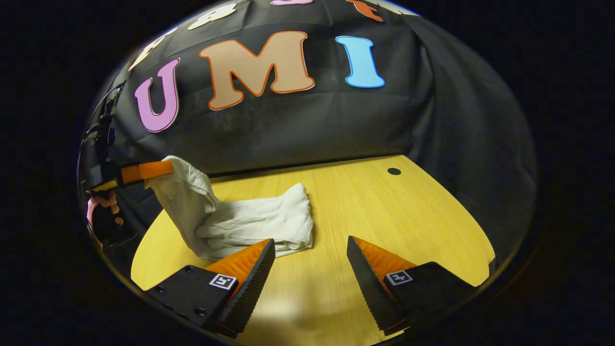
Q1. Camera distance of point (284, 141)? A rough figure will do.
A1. 0.57 m

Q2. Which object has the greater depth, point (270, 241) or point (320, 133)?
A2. point (320, 133)

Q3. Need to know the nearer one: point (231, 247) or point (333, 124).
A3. point (231, 247)

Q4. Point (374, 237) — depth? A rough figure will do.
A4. 0.32 m

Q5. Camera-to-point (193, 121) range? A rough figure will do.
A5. 0.44 m

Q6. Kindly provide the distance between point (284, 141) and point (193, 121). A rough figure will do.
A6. 0.39 m

